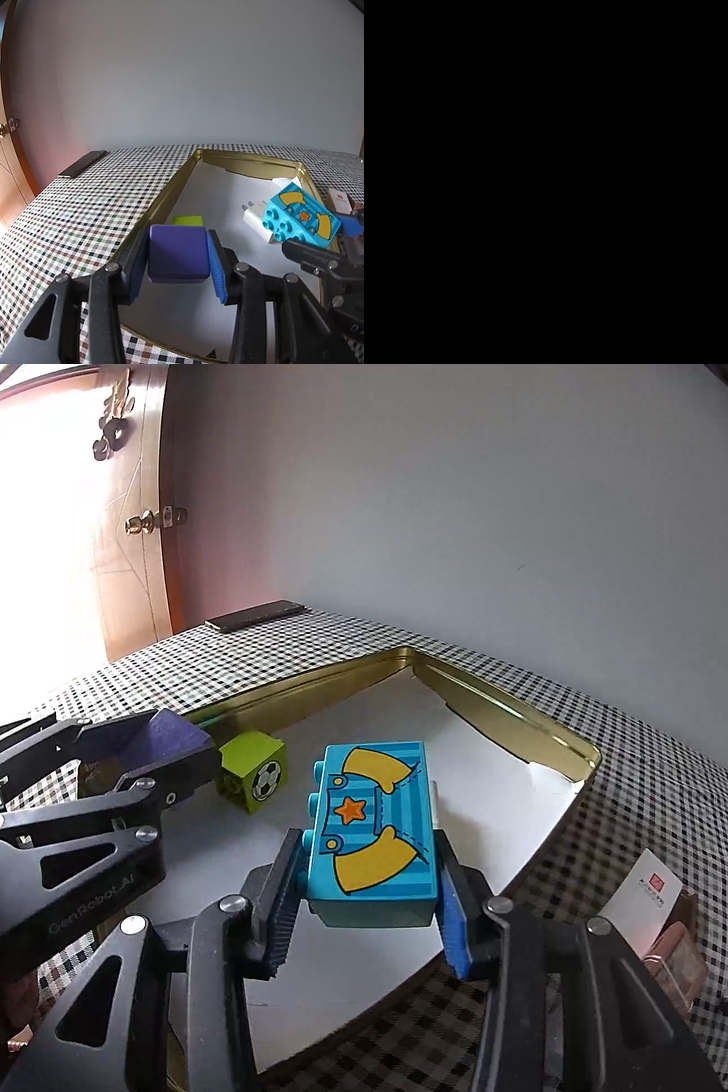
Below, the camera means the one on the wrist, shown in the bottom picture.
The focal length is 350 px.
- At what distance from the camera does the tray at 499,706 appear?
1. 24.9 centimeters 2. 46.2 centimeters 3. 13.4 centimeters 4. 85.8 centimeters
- 1.
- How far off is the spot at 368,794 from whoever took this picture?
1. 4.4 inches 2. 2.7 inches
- 1.
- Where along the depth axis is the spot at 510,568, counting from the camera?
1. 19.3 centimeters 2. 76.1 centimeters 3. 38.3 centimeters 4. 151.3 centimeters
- 3.
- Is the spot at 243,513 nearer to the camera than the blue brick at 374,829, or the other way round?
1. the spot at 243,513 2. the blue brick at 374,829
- 2.
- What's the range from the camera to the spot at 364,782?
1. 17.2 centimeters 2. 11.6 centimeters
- 2.
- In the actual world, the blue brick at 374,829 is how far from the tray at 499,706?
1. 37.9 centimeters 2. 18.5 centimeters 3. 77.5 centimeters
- 2.
